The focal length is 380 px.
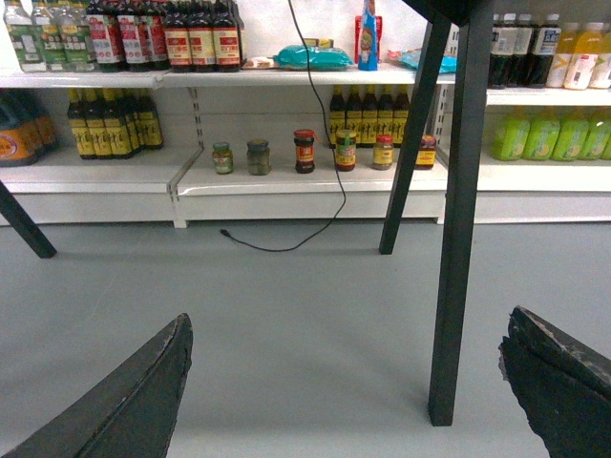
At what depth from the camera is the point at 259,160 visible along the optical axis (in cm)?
126.6

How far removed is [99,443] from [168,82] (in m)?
1.223

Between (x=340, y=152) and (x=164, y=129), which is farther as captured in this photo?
(x=164, y=129)

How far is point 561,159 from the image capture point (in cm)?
141.7

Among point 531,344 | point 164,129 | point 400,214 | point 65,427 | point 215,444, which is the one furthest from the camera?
point 164,129

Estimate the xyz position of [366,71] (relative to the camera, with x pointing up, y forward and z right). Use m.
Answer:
(0.506, 1.166, 0.164)

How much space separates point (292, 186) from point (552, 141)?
0.963 m

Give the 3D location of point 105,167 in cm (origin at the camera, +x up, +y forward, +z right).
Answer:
(24.2, 133.7, -72.5)

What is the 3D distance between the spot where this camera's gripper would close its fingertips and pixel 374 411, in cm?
71.2

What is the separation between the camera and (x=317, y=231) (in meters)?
1.311

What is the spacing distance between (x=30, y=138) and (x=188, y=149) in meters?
0.539

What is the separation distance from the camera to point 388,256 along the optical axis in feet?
3.893

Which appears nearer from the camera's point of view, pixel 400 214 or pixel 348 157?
pixel 400 214

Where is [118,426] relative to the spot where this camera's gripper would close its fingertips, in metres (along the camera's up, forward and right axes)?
(-0.011, -0.034, -0.043)

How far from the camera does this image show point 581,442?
7.5cm

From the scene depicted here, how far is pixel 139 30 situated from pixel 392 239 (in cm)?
98.3

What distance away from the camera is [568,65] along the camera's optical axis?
3.989 ft

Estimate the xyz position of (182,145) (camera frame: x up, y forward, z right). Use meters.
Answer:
(0.371, 1.557, -0.527)

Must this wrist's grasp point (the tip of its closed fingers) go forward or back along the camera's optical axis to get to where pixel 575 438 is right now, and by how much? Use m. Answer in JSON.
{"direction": "back", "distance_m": 0.024}

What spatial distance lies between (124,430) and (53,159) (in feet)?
5.394

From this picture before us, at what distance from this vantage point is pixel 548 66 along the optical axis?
1.229m

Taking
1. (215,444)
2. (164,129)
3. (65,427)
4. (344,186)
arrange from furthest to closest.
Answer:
(164,129)
(344,186)
(215,444)
(65,427)

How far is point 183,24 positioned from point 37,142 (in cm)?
76.4

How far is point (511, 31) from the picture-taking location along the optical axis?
1.148m

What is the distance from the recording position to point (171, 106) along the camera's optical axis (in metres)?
1.482

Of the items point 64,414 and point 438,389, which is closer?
point 64,414

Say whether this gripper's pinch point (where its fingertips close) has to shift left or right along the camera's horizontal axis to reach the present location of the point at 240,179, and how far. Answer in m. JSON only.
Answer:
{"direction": "left", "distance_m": 0.248}
